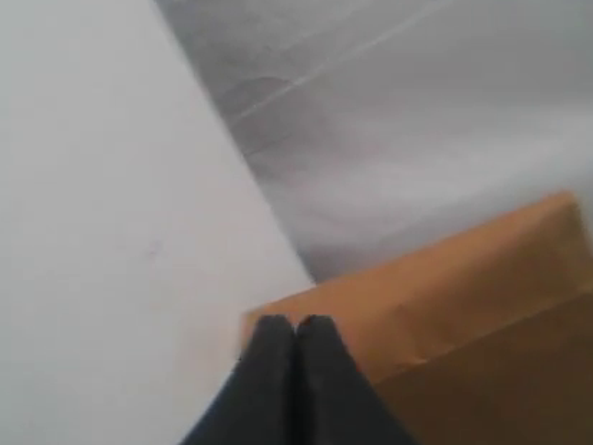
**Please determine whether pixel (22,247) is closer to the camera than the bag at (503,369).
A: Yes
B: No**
A

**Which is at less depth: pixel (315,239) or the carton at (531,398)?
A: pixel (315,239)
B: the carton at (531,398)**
B

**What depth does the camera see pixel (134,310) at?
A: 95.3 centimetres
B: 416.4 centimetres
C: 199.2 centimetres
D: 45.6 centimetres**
D

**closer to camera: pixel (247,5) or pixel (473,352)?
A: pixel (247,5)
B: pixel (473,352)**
B

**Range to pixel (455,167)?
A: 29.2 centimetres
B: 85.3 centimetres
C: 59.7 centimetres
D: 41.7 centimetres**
B

